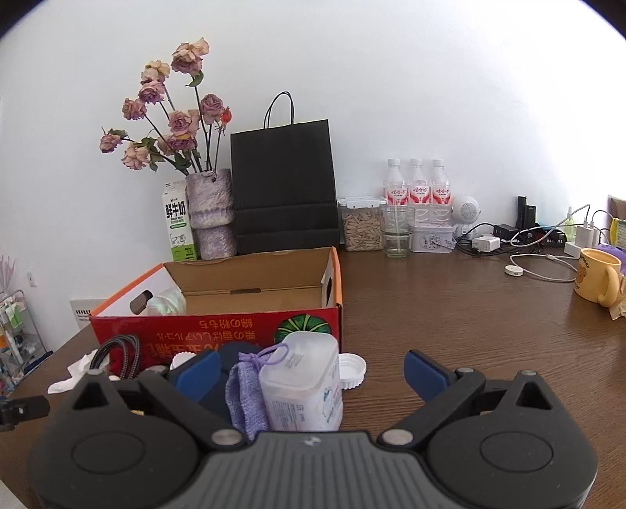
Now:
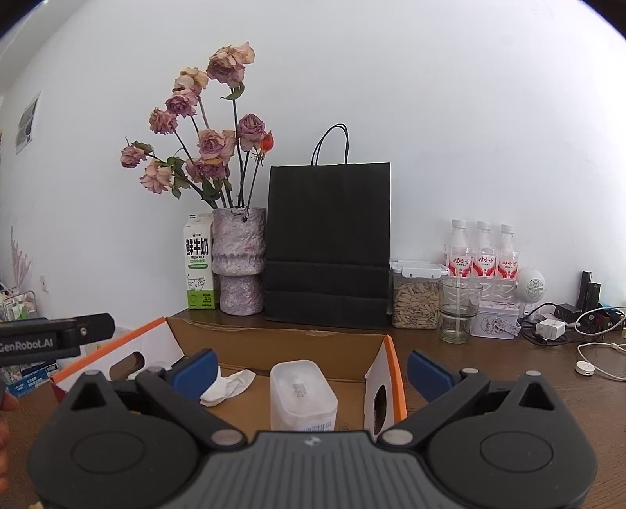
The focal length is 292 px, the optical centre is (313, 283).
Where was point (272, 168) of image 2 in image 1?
[232, 135]
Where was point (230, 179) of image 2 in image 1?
[198, 149]
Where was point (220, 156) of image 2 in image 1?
[188, 131]
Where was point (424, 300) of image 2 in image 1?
[368, 226]
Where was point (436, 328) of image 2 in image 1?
[382, 248]
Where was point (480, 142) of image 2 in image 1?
[409, 93]
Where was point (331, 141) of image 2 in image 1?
[278, 107]
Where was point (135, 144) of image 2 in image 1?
[111, 131]
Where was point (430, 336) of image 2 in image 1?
[378, 256]
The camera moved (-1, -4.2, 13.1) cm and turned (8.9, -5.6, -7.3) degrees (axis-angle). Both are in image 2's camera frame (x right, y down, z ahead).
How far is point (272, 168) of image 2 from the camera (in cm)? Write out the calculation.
In image 1: (232, 135)
Lens distortion: too large to triangulate
Estimated depth ≈ 57.0 cm
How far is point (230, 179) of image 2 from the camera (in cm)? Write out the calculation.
In image 1: (198, 149)
Lens distortion: too large to triangulate
Estimated depth ≈ 60.6 cm
